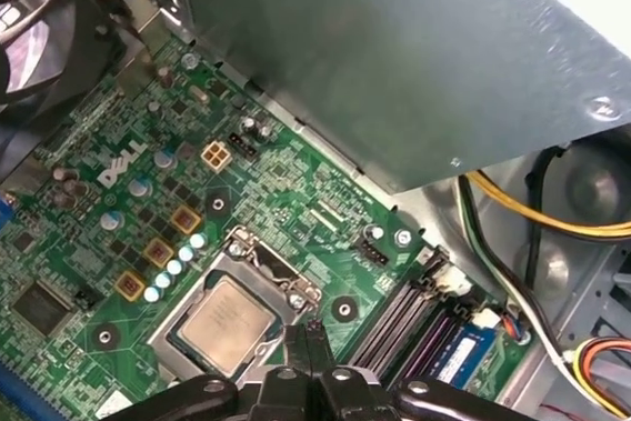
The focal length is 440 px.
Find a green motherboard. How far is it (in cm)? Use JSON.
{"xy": [176, 160], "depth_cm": 20.6}
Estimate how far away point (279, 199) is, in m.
0.208
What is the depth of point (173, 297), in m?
0.194
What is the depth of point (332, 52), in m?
0.144
